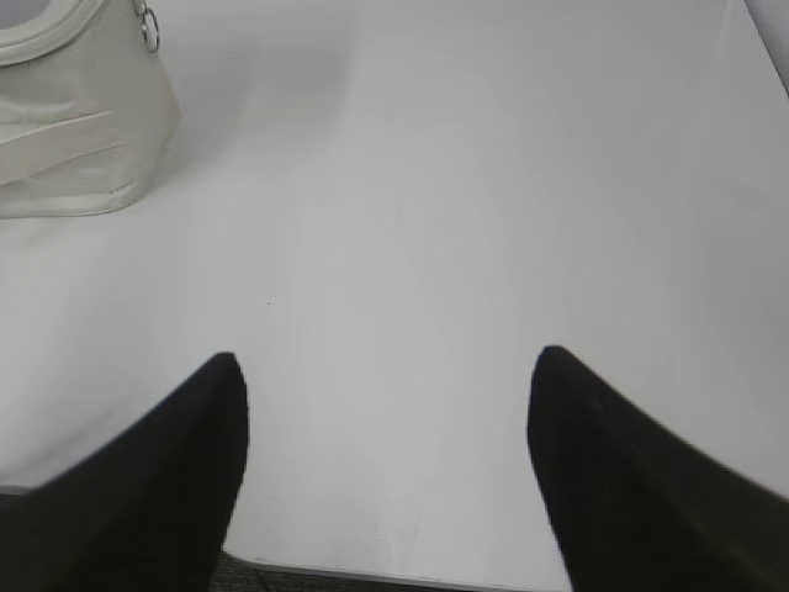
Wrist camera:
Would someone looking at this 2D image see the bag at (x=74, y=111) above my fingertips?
yes
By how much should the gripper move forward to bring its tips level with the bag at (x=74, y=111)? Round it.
roughly 30 centimetres
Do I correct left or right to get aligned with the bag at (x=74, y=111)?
left
